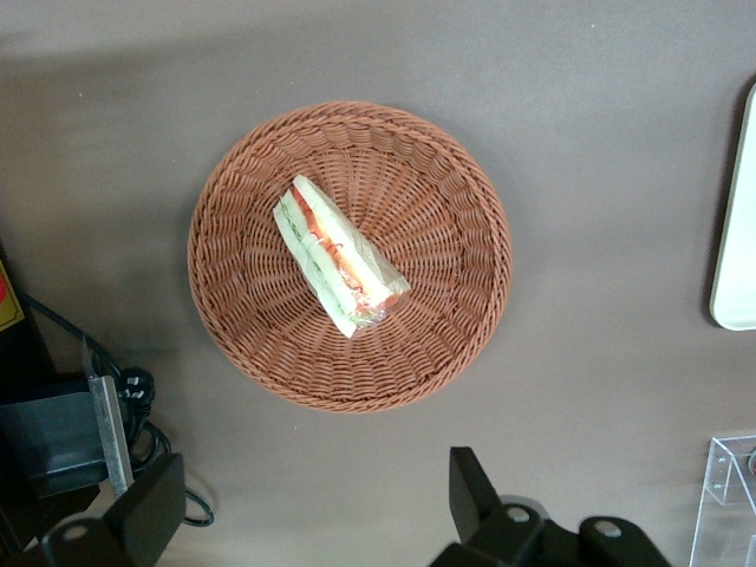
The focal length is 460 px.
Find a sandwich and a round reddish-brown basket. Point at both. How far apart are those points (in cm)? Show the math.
Sandwich: pixel (340, 258), depth ≈ 36.7 cm
Round reddish-brown basket: pixel (235, 313), depth ≈ 45.0 cm
Difference in the image plane ≈ 12.1 cm
Depth difference = 45.0 - 36.7 = 8.3 cm
Distance = √(difference in the image plane² + depth difference²) = √(12.1² + 8.3²) = 14.7 cm
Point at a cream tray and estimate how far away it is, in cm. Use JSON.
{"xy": [737, 235], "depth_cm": 46.1}
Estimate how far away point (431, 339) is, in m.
0.475
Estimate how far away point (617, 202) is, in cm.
45.4
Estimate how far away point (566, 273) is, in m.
0.477
